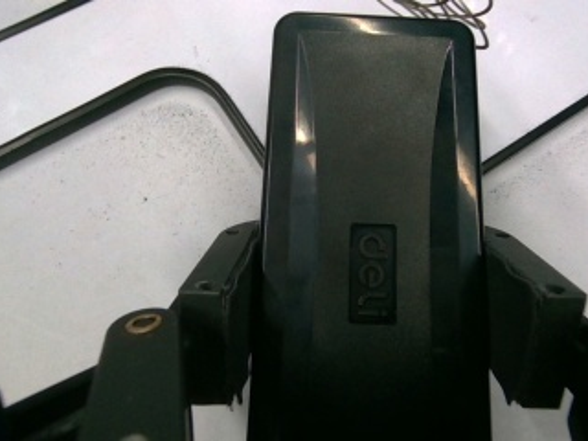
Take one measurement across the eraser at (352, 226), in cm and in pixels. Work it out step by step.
Real size ≈ 4.1 cm
Opposite edges: (263, 226), (480, 228)
Size in the image = √((480 - 263)² + (228 - 226)²) = 217 px
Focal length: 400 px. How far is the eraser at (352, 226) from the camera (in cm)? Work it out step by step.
Depth = focal length × real size / size in the image = 400 × 4.1 / 217 = 7.6 cm
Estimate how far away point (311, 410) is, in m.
0.068
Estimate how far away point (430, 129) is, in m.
0.078
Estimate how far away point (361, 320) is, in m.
0.071
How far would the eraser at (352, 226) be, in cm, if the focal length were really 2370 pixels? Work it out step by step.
Depth = focal length × real size / size in the image = 2370 × 4.1 / 217 = 44.8 cm
